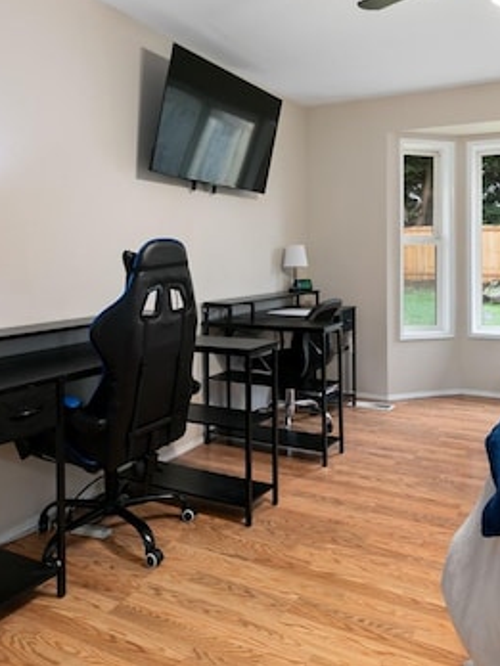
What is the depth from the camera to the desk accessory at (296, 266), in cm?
452.0
